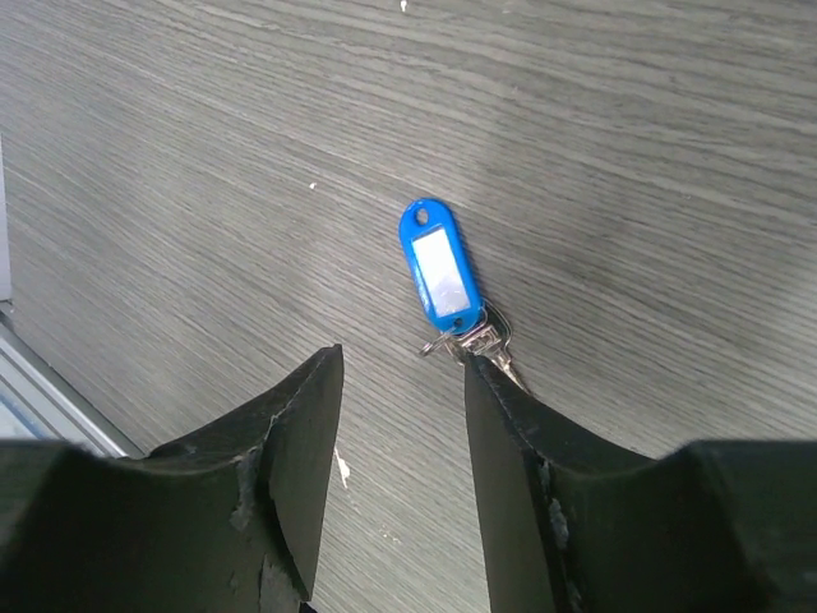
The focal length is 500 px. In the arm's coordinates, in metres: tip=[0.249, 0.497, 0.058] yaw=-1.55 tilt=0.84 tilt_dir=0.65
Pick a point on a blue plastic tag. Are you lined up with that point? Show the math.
Blue plastic tag: pixel (435, 270)
Going straight down, the gripper lands at: (454, 339)
Gap right in the image ≈ -0.007 m
Gap up in the image ≈ 0.025 m
Image right, in the arm's axes = (cos(yaw), sin(yaw)) = (cos(-1.55), sin(-1.55)) = (0.021, -1.000)
Image up, in the arm's axes = (-sin(yaw), cos(yaw)) = (1.000, 0.021)
Move = gap right × image right + gap up × image up = -0.007 × (0.021, -1.000) + 0.025 × (1.000, 0.021) = (0.025, 0.008) m
New position = tip + move = (0.249, 0.497) + (0.025, 0.008) = (0.274, 0.505) m
Length of the move = √(0.025² + 0.008²) = 0.026 m
Lined up (within 0.02 m)? 0.026 ≥ 0.02, so no
